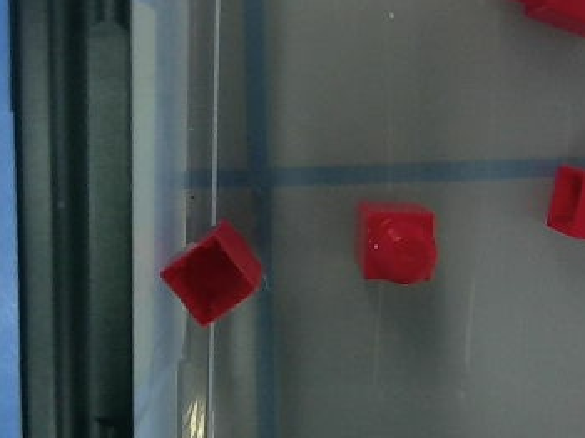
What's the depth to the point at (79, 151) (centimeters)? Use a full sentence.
The point at (79, 151) is at a depth of 21.4 centimeters.
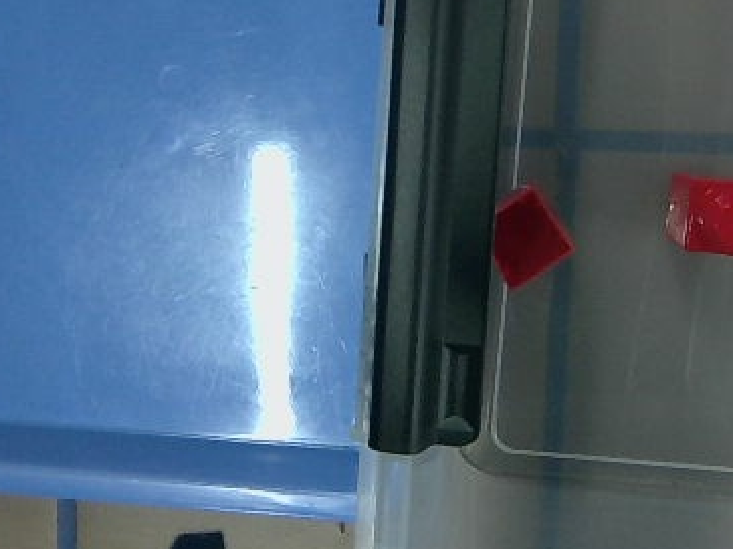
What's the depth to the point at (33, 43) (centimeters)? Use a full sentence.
The point at (33, 43) is at a depth of 44.1 centimeters.
